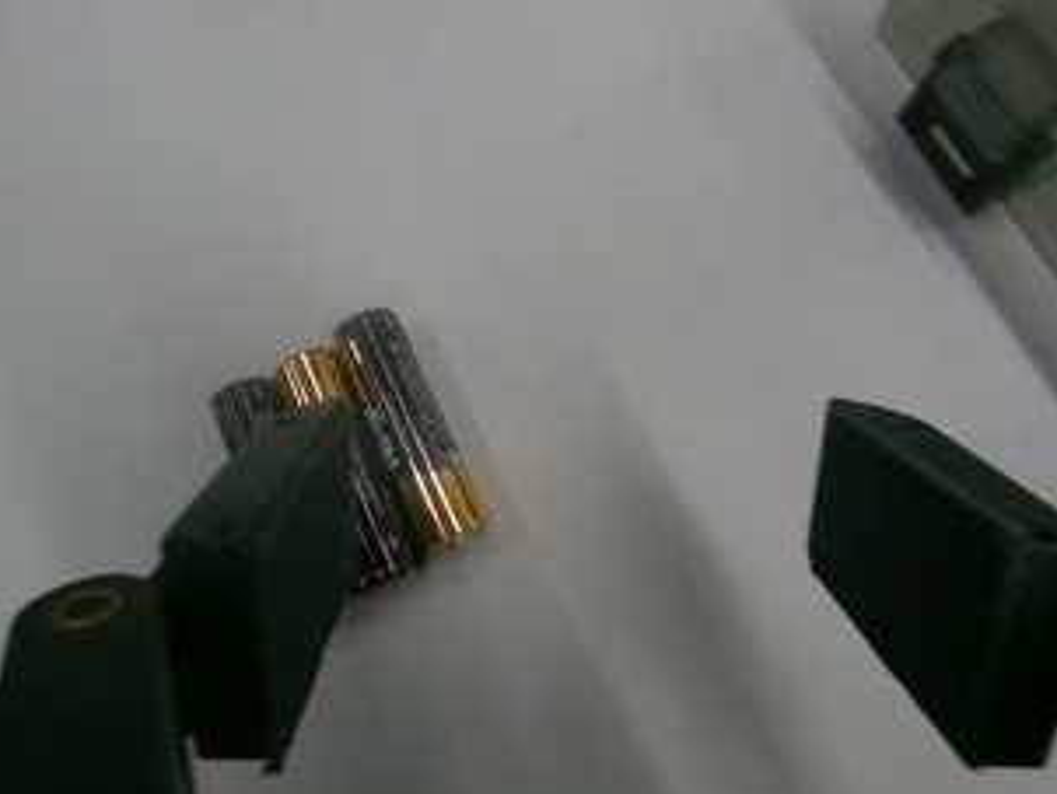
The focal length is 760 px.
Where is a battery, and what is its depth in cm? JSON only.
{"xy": [439, 498], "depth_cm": 14.2}
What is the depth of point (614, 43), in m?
0.175
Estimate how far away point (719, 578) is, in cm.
14.7
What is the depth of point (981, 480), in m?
0.074
